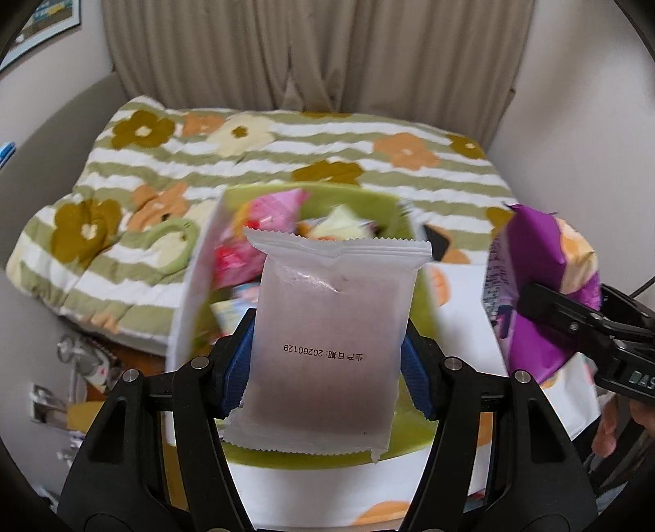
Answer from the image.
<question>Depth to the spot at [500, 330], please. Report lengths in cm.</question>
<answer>13.7</answer>
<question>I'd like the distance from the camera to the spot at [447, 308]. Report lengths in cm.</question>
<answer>42.2</answer>
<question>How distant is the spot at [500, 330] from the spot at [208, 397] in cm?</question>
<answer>17.3</answer>
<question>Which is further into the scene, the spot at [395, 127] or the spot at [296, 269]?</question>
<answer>spot at [395, 127]</answer>
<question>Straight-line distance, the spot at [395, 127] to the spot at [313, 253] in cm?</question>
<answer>122.1</answer>
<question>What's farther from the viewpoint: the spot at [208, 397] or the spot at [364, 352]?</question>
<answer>spot at [364, 352]</answer>
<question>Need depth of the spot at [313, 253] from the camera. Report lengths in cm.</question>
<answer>10.5</answer>
